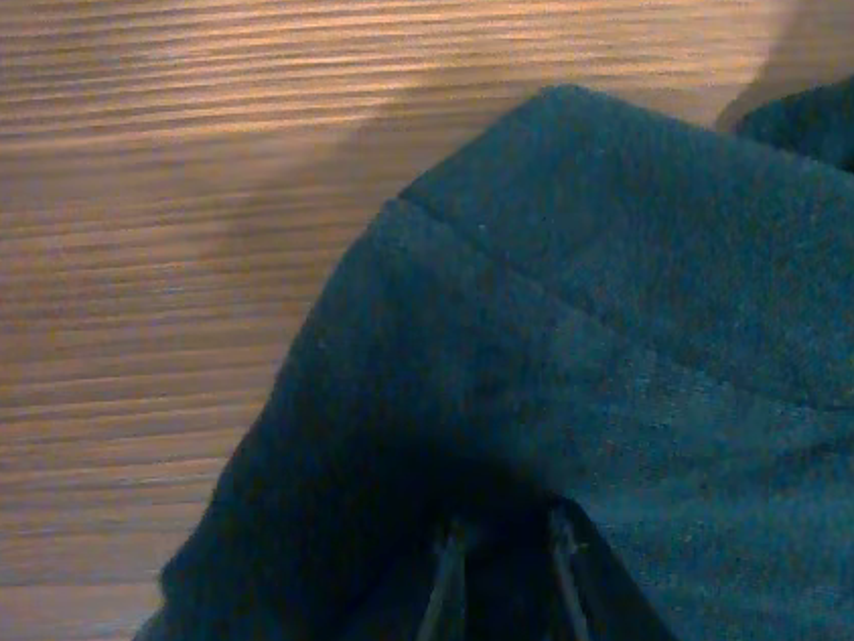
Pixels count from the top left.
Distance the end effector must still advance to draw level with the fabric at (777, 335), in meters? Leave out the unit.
0.02
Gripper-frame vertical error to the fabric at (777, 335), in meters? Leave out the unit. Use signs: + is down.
-0.02
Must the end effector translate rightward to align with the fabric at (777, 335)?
yes
